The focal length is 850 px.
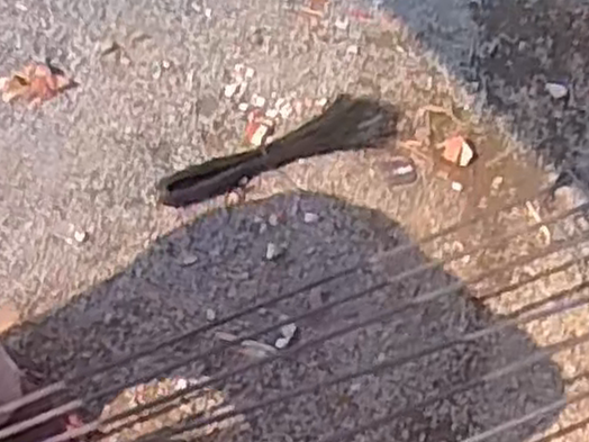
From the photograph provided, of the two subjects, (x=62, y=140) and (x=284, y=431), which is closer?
(x=284, y=431)

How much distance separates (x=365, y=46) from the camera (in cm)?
177.6

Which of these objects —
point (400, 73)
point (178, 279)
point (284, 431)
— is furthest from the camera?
point (400, 73)

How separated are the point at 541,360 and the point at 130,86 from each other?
0.947 m

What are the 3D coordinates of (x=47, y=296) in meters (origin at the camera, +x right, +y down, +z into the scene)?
(-0.434, 0.132, 1.493)

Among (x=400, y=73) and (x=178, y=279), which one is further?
(x=400, y=73)

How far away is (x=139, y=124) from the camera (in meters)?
1.670

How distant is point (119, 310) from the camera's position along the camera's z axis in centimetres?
148.3

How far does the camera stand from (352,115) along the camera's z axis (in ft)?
5.452

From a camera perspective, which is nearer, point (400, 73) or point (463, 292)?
point (463, 292)

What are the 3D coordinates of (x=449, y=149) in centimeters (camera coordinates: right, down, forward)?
(30.0, -14.0, 165.6)

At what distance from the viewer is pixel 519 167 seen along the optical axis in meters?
1.644

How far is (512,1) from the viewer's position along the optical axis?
6.044ft

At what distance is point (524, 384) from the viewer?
1430 mm

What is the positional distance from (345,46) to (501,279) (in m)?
0.593

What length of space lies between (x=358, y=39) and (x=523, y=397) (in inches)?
31.66

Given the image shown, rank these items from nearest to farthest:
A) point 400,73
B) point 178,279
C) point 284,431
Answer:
1. point 284,431
2. point 178,279
3. point 400,73

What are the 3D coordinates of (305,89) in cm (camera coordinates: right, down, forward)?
(2.2, -26.5, 172.4)

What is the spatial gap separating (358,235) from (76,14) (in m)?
0.788

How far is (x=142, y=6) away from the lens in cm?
183.1

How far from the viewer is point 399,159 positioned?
5.374 feet

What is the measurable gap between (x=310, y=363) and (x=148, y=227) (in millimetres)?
397

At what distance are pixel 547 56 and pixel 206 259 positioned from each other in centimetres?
83.0
